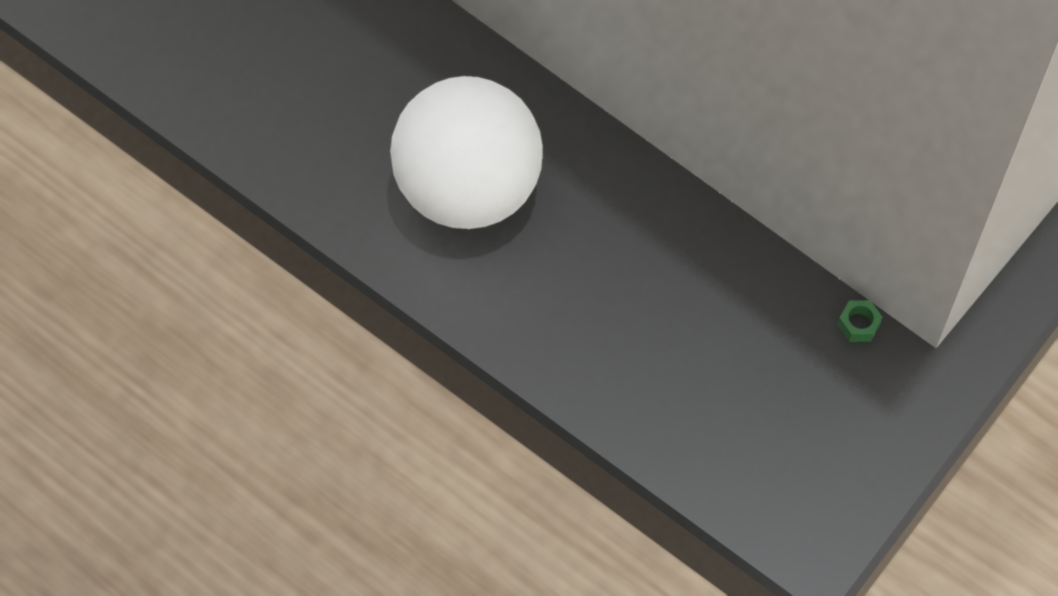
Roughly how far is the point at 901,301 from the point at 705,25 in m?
0.093

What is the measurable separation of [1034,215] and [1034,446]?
31.11 inches

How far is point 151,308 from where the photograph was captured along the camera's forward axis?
137.3 centimetres

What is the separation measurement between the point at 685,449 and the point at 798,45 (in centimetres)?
11.4

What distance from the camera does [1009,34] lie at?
440 millimetres

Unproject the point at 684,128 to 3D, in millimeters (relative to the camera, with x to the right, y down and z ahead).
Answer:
(41, -45, 574)

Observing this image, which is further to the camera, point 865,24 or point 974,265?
point 974,265

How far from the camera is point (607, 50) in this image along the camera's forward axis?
22.48 inches

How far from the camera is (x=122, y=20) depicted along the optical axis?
2.013ft

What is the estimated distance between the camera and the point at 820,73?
50.4 cm

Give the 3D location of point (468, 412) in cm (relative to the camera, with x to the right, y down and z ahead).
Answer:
(-3.7, 7.0, 134.1)

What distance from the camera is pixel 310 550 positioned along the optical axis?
4.282 feet

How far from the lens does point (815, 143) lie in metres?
0.531

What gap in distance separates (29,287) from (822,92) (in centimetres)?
95.3

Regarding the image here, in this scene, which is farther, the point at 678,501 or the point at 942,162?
the point at 678,501

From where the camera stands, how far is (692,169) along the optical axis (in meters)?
0.589

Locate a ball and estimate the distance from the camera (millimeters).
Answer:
(466,152), 552 millimeters

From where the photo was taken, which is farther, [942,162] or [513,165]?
[513,165]
